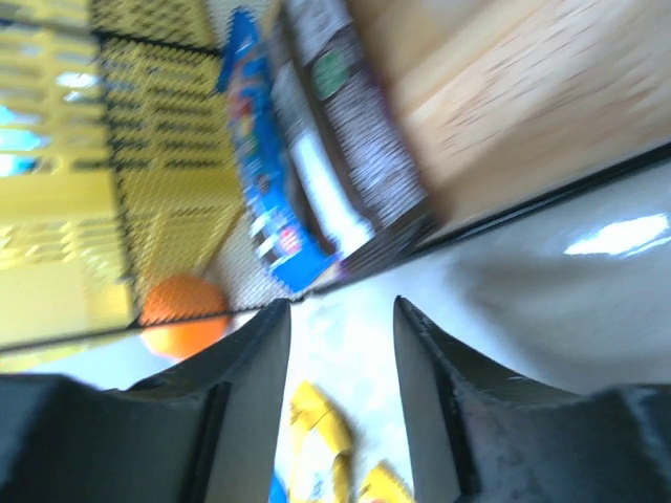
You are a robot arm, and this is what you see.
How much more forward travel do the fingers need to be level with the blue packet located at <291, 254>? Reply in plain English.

About 45 mm, forward only.

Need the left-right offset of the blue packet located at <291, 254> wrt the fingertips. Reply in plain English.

Best guess: 23 mm left.

